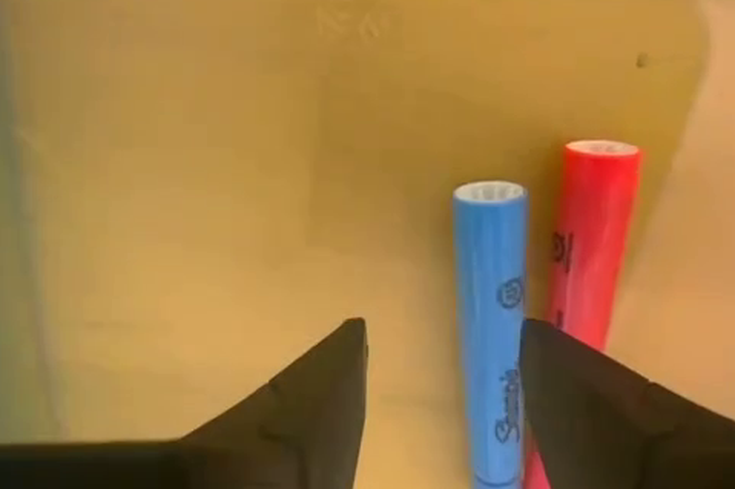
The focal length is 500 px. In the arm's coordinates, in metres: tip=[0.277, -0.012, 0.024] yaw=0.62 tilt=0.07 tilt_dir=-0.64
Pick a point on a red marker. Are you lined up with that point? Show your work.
Red marker: at (599, 184)
Going straight down, the gripper lands at: (432, 268)
Error right in the image ~ 0.037 m
Error up in the image ~ 0.030 m
Image right, in the arm's axes = (cos(yaw), sin(yaw)) = (cos(0.62), sin(0.62)) = (0.814, 0.581)
Image up, in the arm's axes = (-sin(yaw), cos(yaw)) = (-0.581, 0.814)
Move = error right * image right + error up * image up = 0.037 * (0.814, 0.581) + 0.030 * (-0.581, 0.814) = (0.013, 0.046) m
Target = tip + move = (0.277, -0.012) + (0.013, 0.046) = (0.290, 0.034) m
Distance to move = sqrt(0.013**2 + 0.046**2) = 0.048 m
Lined up (within 0.02 m)? 0.048 >= 0.02, so no
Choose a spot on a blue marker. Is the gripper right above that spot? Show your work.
Blue marker: at (490, 201)
Going straight down, the gripper lands at: (432, 268)
Error right in the image ~ 0.011 m
Error up in the image ~ 0.026 m
Image right, in the arm's axes = (cos(yaw), sin(yaw)) = (cos(0.62), sin(0.62)) = (0.814, 0.581)
Image up, in the arm's axes = (-sin(yaw), cos(yaw)) = (-0.581, 0.814)
Move = error right * image right + error up * image up = 0.011 * (0.814, 0.581) + 0.026 * (-0.581, 0.814) = (-0.006, 0.028) m
Target = tip + move = (0.277, -0.012) + (-0.006, 0.028) = (0.271, 0.016) m
Distance to move = sqrt((-0.006)**2 + 0.028**2) = 0.029 m
Lined up (within 0.02 m)? 0.029 >= 0.02, so no
